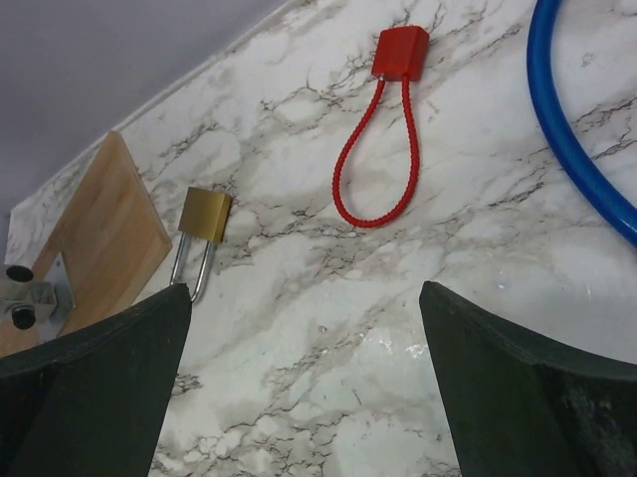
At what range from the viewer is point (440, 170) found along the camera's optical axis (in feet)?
0.82

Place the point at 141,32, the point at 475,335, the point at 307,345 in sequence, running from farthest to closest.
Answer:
the point at 141,32
the point at 307,345
the point at 475,335

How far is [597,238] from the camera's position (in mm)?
196

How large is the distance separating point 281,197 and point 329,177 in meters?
0.05

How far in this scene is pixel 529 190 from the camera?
0.717 feet

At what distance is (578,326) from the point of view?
7.67 inches

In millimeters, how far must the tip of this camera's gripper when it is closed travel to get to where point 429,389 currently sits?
130

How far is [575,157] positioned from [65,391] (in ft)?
0.75

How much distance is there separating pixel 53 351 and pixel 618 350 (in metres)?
0.23

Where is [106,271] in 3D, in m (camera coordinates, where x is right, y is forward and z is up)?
(-0.250, 0.453, -0.036)

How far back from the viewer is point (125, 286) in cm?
42.6

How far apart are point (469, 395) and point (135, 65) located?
0.49m

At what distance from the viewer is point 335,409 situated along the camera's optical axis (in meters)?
0.27

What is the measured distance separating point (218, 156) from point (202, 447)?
26.8 cm

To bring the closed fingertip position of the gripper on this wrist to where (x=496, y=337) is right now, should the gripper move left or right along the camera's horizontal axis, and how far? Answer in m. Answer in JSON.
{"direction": "right", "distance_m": 0.046}

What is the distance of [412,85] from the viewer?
0.896 ft

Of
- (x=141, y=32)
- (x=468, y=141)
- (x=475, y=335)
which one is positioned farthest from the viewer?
(x=141, y=32)

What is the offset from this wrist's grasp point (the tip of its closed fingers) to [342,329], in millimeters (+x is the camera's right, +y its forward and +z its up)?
(21, 125, -43)

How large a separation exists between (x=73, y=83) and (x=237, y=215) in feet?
0.98

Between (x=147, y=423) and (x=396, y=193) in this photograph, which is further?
(x=396, y=193)

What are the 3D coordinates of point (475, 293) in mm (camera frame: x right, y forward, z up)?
(90, 226, -31)

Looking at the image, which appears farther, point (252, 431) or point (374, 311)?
point (252, 431)

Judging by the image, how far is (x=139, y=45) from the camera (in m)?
0.42

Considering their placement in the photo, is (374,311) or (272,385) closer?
(374,311)

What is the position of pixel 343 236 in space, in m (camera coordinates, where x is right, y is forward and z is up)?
(0.017, 0.286, 0.003)

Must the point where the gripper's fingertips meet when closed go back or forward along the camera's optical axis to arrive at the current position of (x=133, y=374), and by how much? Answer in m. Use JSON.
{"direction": "back", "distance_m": 0.047}

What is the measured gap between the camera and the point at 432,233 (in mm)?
248
